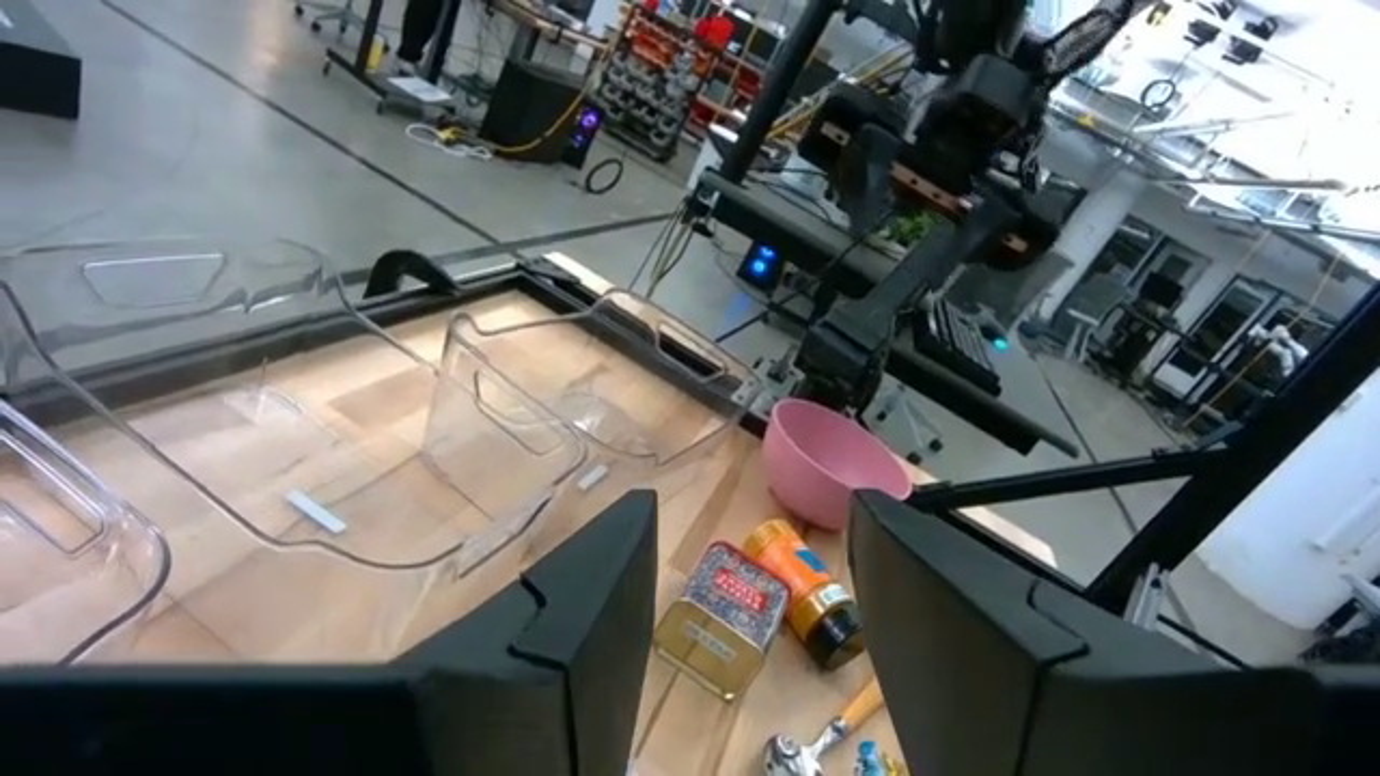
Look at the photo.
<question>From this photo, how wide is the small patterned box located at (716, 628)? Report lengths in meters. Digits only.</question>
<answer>0.06</answer>
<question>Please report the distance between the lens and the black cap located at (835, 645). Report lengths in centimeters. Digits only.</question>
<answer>48</answer>
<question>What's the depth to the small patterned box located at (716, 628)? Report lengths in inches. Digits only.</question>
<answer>16</answer>
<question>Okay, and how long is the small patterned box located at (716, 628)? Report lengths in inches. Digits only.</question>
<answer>3</answer>
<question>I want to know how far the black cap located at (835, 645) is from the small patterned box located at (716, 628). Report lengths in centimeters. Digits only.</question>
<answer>11</answer>
